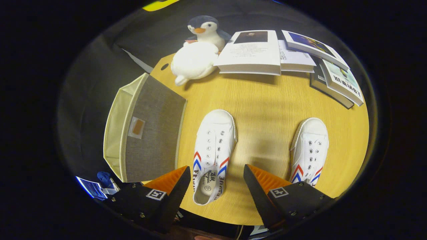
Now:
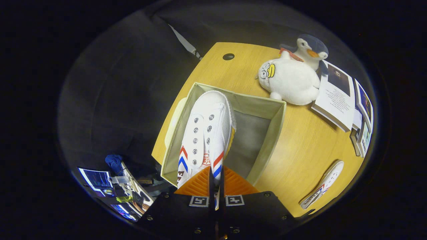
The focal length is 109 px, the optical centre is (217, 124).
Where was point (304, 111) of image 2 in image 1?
[219, 80]
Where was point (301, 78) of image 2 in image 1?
[189, 53]
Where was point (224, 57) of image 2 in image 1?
[162, 68]
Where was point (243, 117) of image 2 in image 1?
hidden
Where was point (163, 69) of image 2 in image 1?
hidden
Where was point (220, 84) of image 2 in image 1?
hidden
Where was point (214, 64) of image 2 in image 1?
[155, 76]
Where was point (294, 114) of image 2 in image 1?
[208, 87]
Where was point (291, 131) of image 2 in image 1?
[206, 103]
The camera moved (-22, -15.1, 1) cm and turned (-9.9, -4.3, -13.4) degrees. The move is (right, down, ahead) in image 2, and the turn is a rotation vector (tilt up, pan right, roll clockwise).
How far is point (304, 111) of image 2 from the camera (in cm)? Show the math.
In image 1: (219, 80)
Lens distortion: too large to triangulate
Depth by eye ≈ 27.8 cm
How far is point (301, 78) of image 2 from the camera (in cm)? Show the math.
In image 1: (189, 53)
Lens distortion: too large to triangulate
Depth by eye ≈ 19.6 cm
